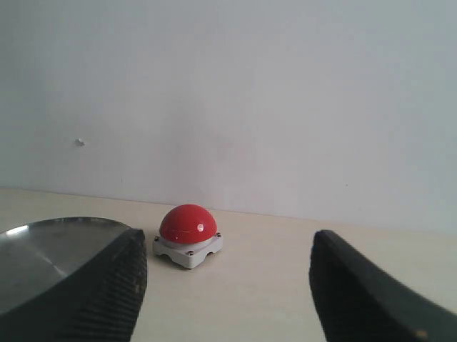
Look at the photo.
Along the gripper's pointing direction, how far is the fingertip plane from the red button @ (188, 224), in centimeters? Still 35.8 cm.
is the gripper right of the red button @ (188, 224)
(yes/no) yes
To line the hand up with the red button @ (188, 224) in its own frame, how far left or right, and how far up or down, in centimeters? It's 5.6 cm to the left and 20.3 cm down in the gripper's frame.
